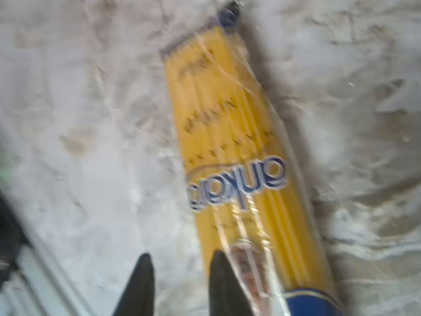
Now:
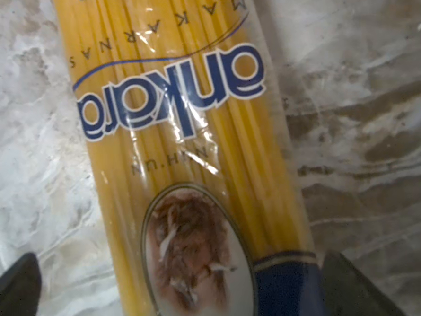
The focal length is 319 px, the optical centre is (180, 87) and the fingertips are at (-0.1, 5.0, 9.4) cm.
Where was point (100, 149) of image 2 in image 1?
[198, 217]
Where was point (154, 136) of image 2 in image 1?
[225, 209]
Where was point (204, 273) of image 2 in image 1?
[256, 297]
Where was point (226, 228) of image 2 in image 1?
[267, 269]
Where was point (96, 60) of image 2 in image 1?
[196, 165]
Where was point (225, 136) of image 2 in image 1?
[264, 211]
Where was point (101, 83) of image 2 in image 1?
[198, 178]
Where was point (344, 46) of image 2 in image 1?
[353, 153]
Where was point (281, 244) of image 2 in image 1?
[302, 282]
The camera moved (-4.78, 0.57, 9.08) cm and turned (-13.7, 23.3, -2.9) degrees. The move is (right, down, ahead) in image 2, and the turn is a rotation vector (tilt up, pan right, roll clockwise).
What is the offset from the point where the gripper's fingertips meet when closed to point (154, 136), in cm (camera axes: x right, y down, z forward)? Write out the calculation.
Match in image 1: (225, 209)
Lens distortion: small
Without the rotation = (225, 209) rotated by (13.7, -23.3, 2.9) degrees = (89, 128)
Parallax in x = 89 − 154 = -65 px
Pixels from centre = 89 − 180 = -91 px
Depth = (focal length × move right − pixels from centre × move ahead) / parallax = (319 × (-4.78) − (-91) × 9.08) / (-65) = (-1524.82 − (-826.28)) / (-65) = -698.54 / (-65) = 10.7 cm
Right of the camera = (x − centre x) × depth / focal length = (154 − 180) × 10.7 / 319 = -0.9 cm
Down from the camera = (y − centre y) × depth / focal length = (136 − 87) × 10.7 / 319 = 1.6 cm
Offset = (right, down, depth) − fingertips = (-0.9, 1.6, 10.7) − (-0.1, 5.0, 9.4) = (-0.8, -3.4, 1.3) cm
Is that point where the fingertips would close? no
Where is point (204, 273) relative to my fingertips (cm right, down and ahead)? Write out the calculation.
Match in image 1: (256, 297)
Lens distortion: small
Without the rotation = (256, 297) rotated by (13.7, -23.3, 2.9) degrees = (115, 200)
Parallax in x = 115 − 204 = -89 px
Pixels from centre = 115 − 180 = -65 px
Depth = (focal length × move right − pixels from centre × move ahead) / parallax = (319 × (-4.78) − (-65) × 9.08) / (-89) = (-1524.82 − (-590.2)) / (-89) = -934.62 / (-89) = 10.5 cm
Right of the camera ≈ 0.8 cm
Down from the camera ≈ 5.8 cm
Offset = (right, down, depth) − fingertips = (0.8, 5.8, 10.5) − (-0.1, 5.0, 9.4) = (0.9, 0.8, 1.1) cm
Is that point where the fingertips would close? maybe
